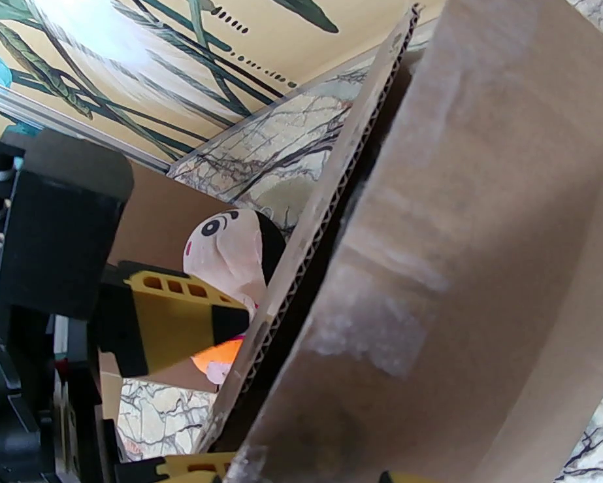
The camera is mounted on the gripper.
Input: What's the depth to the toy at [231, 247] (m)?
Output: Looks like 0.410 m.
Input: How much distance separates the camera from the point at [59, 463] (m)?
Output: The point at [59, 463] sits about 0.112 m away.
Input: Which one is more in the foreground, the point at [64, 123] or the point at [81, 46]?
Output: That would be the point at [81, 46].
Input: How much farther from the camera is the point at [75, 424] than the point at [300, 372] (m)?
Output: That's about 0.041 m.
